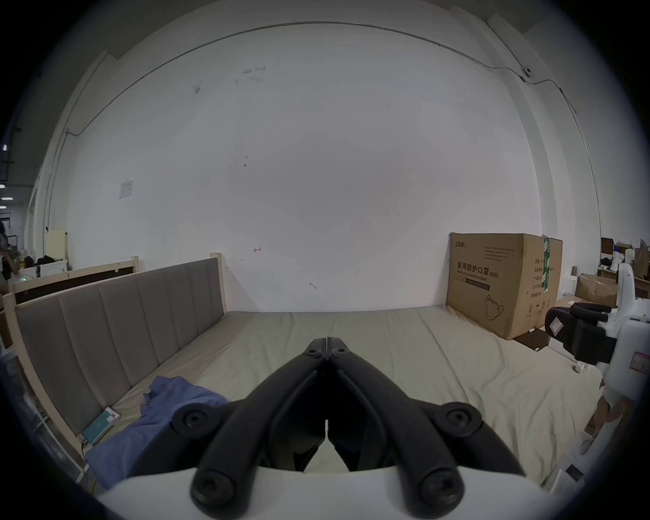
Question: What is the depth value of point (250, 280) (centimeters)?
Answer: 113.1 cm

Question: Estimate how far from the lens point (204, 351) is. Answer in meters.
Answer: 0.639 m

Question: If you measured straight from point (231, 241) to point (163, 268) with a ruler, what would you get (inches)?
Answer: 20.7 in

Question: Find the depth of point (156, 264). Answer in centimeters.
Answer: 110.6 cm

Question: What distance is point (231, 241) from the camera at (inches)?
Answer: 43.5 in

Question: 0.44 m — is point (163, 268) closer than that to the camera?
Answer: Nope

